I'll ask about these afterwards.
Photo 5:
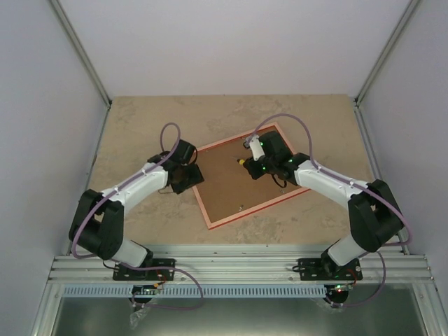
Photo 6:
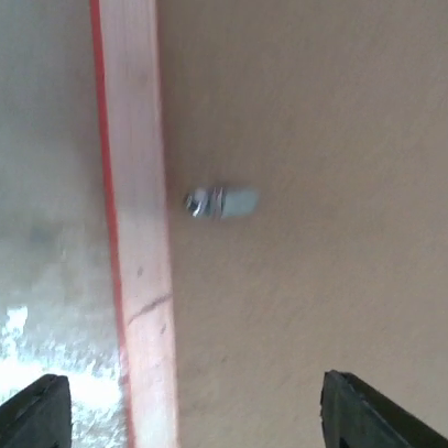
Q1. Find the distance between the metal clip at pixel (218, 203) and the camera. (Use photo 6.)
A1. ~144 mm

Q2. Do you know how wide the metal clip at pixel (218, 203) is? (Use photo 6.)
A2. ~11 mm

